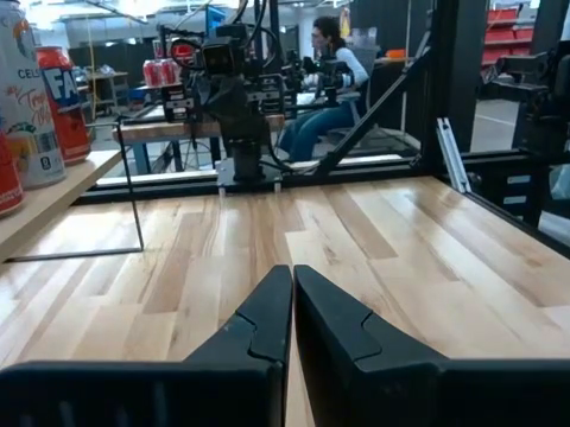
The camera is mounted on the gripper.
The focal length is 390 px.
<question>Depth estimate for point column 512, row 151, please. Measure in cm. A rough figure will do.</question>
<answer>Roughly 83 cm from the viewpoint.</answer>
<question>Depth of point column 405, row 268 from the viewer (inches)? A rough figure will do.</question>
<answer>The camera is 18 in from point column 405, row 268.</answer>
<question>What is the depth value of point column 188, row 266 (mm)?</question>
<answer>493 mm.</answer>
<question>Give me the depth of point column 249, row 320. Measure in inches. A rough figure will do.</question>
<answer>I'd say 3 in.</answer>
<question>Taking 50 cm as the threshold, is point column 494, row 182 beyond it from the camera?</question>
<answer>yep</answer>
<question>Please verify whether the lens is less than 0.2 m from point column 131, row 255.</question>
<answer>nope</answer>
